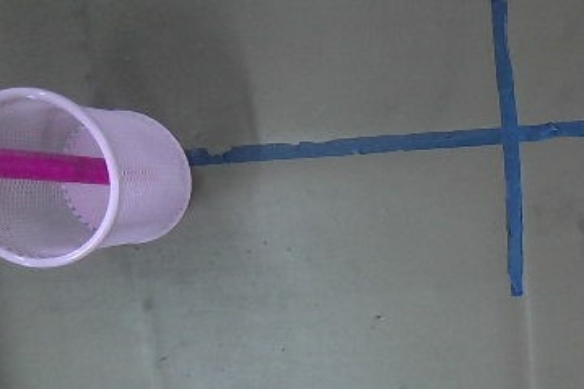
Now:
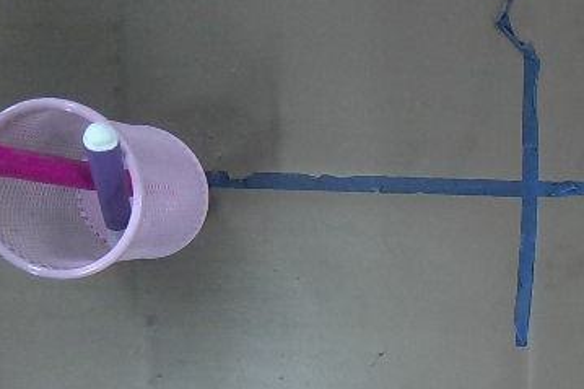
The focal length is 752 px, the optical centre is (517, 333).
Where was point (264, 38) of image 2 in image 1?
[227, 8]
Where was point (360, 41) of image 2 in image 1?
[323, 1]
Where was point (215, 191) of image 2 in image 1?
[197, 169]
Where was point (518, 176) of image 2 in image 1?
[496, 123]
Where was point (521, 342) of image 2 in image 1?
[516, 291]
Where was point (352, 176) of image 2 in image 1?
[330, 140]
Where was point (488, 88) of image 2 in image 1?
[458, 36]
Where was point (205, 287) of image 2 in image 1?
[198, 266]
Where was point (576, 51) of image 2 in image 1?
out of view
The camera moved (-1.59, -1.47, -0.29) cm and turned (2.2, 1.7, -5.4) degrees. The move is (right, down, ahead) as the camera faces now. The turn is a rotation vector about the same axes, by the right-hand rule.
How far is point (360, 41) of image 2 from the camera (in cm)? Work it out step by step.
Same point in image 1: (323, 1)
Lens distortion: small
Corrected for the turn = (323, 1) rotated by (-2.2, -1.7, 5.4) degrees = (333, 15)
Disparity in x = 333 - 360 = -27 px
Pixels from centre = 333 - 517 = -184 px
Depth = (focal length * move right - pixels from centre * move ahead) / disparity = (752 * (-1.59) - (-184) * (-0.29)) / (-27) = (-1195.68 - 53.36) / (-27) = -1249.04 / (-27) = 46.3 cm
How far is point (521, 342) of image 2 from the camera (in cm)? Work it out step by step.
Same point in image 1: (516, 291)
Lens distortion: small
Corrected for the turn = (516, 291) rotated by (-2.2, -1.7, 5.4) degrees = (496, 319)
Disparity in x = 496 - 521 = -25 px
Pixels from centre = 496 - 517 = -21 px
Depth = (focal length * move right - pixels from centre * move ahead) / disparity = (752 * (-1.59) - (-21) * (-0.29)) / (-25) = (-1195.68 - 6.09) / (-25) = -1201.77 / (-25) = 48.1 cm
